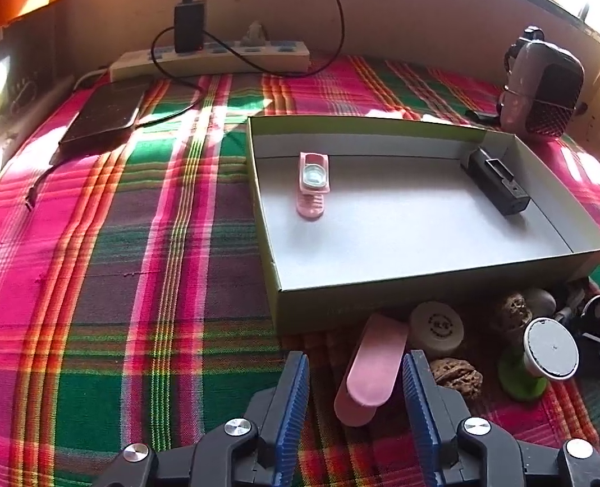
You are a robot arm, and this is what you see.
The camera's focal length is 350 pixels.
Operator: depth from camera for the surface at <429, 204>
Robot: Looking through the camera, the surface at <429, 204> is about 228 millimeters away.
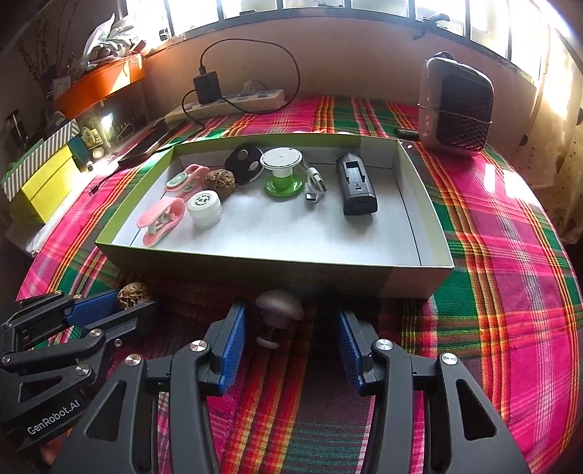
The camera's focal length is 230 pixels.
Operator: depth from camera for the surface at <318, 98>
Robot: Looking through the camera, the surface at <318, 98> is about 410 millimeters away.
